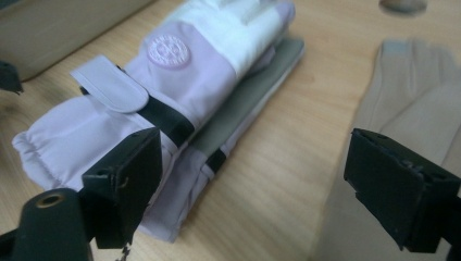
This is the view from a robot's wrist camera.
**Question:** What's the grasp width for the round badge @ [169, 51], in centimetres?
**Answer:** About 2.9 cm.

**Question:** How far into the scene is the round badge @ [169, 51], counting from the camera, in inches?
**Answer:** About 6.5 in.

